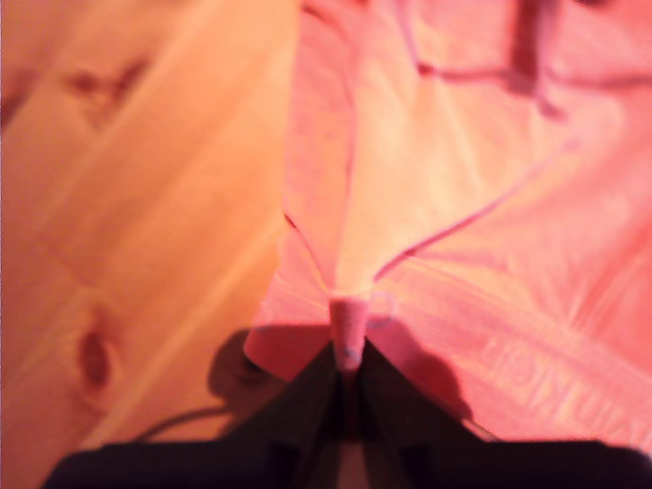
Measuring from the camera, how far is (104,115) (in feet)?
0.746

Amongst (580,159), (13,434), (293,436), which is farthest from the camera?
(13,434)

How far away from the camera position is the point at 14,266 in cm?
23.6

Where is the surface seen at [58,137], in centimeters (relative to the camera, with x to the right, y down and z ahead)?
(-14.0, -5.9, 23.3)

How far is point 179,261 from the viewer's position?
218 millimetres

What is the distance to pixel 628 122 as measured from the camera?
0.176m

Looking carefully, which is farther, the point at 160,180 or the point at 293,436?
the point at 160,180

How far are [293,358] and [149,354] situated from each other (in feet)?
0.237

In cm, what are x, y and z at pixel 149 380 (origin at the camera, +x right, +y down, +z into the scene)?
(-8.9, 6.0, 22.0)

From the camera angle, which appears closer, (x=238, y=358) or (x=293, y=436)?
(x=293, y=436)

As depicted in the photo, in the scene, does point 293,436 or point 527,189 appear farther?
point 527,189

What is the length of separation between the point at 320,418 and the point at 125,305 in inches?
6.60

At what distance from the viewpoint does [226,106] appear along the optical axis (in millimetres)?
213

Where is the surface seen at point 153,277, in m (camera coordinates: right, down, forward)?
(-0.088, 0.011, 0.220)

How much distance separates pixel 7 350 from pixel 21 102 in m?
0.128

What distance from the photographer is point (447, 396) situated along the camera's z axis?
0.614 ft

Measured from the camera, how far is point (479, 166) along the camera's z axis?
0.186m

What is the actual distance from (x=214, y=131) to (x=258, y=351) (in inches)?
4.09

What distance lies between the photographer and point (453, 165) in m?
0.188

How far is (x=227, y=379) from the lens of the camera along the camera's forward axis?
21.2cm

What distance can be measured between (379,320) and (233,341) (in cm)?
7.0

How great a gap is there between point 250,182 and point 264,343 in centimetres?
7.4

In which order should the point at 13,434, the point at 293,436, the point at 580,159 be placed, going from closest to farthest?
the point at 293,436, the point at 580,159, the point at 13,434
